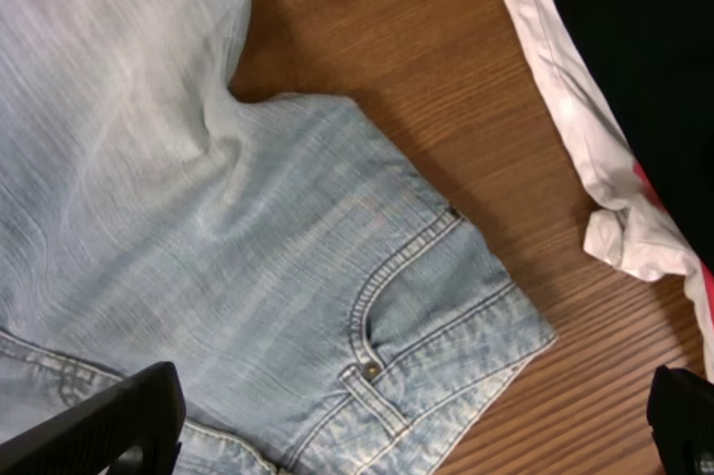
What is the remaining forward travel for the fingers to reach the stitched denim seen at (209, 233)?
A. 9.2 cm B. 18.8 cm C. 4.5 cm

B

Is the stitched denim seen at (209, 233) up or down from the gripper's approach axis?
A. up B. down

B

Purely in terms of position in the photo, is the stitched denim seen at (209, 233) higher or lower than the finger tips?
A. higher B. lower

A

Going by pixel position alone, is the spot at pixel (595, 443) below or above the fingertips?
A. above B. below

B

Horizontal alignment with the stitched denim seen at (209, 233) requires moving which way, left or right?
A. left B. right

A

